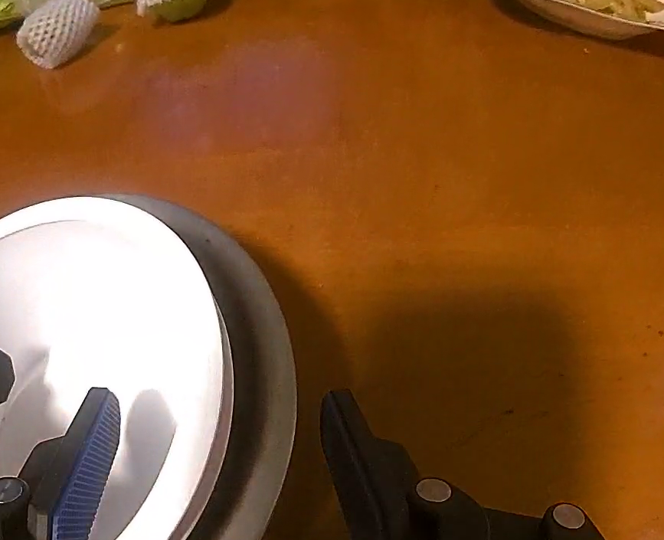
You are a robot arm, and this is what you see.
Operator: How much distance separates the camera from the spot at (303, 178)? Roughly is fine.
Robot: 20 cm
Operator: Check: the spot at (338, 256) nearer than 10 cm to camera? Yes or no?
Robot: no
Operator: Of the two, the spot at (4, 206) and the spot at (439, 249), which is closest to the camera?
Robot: the spot at (439, 249)
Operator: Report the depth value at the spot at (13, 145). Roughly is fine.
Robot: 24 cm
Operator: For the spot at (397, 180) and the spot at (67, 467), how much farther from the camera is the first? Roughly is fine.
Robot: 12 cm
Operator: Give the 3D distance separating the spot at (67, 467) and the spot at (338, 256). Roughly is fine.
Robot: 12 cm
